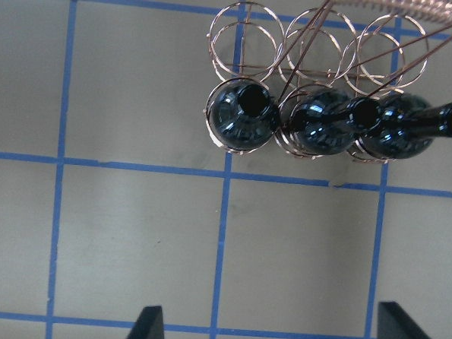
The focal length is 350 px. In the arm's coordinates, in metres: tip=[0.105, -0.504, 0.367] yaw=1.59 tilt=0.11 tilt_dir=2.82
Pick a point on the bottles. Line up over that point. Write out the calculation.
Bottles: pixel (323, 128)
Where the gripper would land: (242, 224)
Gap right in the image ≈ 0.074 m
Gap up in the image ≈ 0.112 m
Image right, in the arm's axes = (cos(yaw), sin(yaw)) = (cos(1.59), sin(1.59)) = (-0.019, 1.000)
Image up, in the arm's axes = (-sin(yaw), cos(yaw)) = (-1.000, -0.019)
Move = gap right × image right + gap up × image up = 0.074 × (-0.019, 1.000) + 0.112 × (-1.000, -0.019) = (-0.113, 0.072) m
Goal = tip + move = (0.105, -0.504) + (-0.113, 0.072) = (-0.008, -0.432) m
Length of the move = √((-0.113)² + 0.072²) = 0.134 m
Lined up before the move (within 0.02 m)? 0.134 ≥ 0.02, so no
